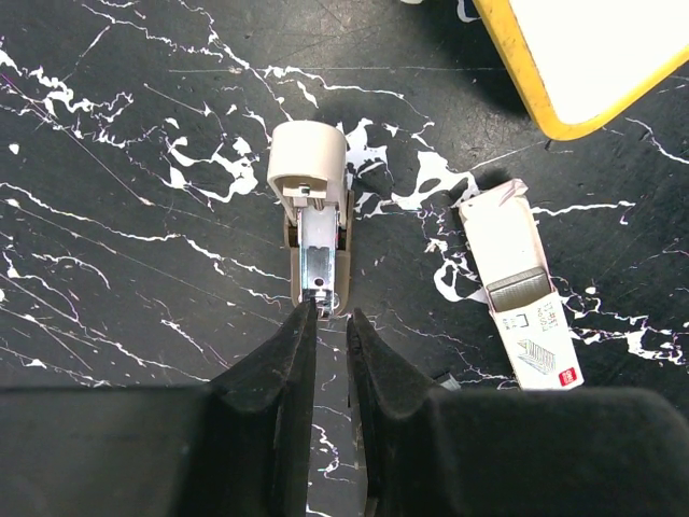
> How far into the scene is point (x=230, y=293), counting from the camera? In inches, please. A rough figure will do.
Maybe 8 in.
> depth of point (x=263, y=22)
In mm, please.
Maybe 160 mm.
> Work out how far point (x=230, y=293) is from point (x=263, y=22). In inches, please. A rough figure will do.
I'd say 5 in.
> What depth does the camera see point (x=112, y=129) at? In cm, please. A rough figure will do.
18 cm, roughly.
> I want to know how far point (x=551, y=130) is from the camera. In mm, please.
Around 138 mm.
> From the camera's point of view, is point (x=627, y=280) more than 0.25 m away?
Nope.
